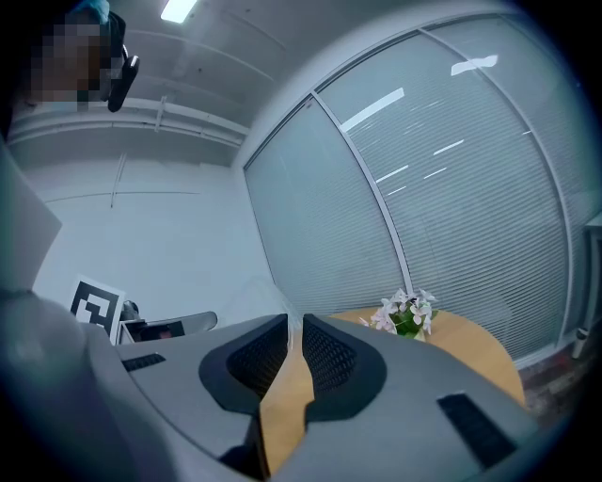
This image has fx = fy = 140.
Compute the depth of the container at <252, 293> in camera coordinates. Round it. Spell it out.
one hundred twenty-one centimetres
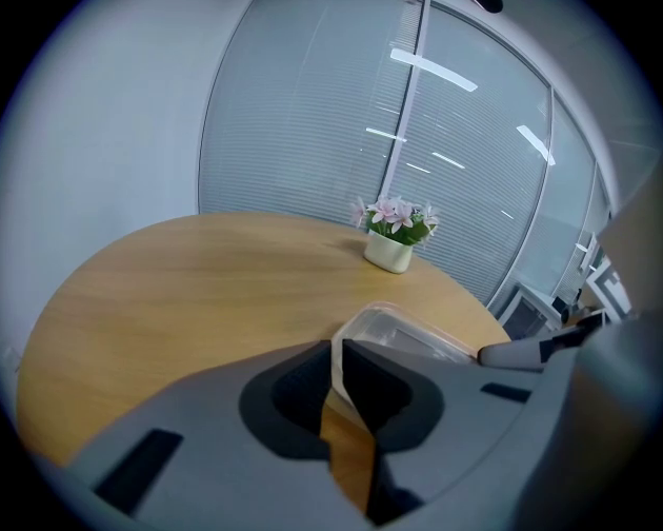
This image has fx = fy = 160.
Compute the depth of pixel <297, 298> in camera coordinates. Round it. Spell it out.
twenty-three centimetres
